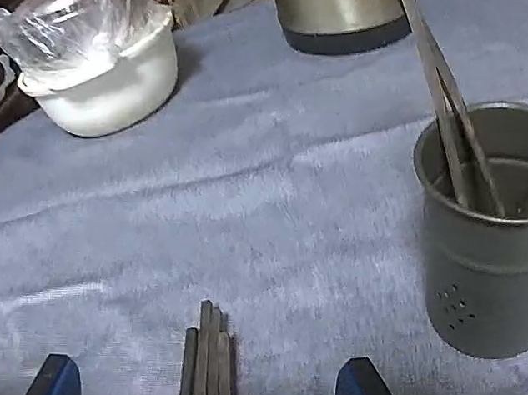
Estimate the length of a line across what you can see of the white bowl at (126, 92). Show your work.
Physical size ≈ 14.9 cm
Edges: (45, 113), (176, 55)
Apparent size = √((176 - 45)² + (113 - 55)²) = 143 px
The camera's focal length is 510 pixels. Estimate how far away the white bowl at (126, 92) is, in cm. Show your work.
Depth = focal length · physical size / apparent size = 510 · 14.9 / 143 = 53.1 cm
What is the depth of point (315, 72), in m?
0.481
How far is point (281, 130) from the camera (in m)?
0.426
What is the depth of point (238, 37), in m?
0.612
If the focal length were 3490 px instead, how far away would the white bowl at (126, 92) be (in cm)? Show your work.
Depth = focal length · physical size / apparent size = 3490 · 14.9 / 143 = 363.6 cm
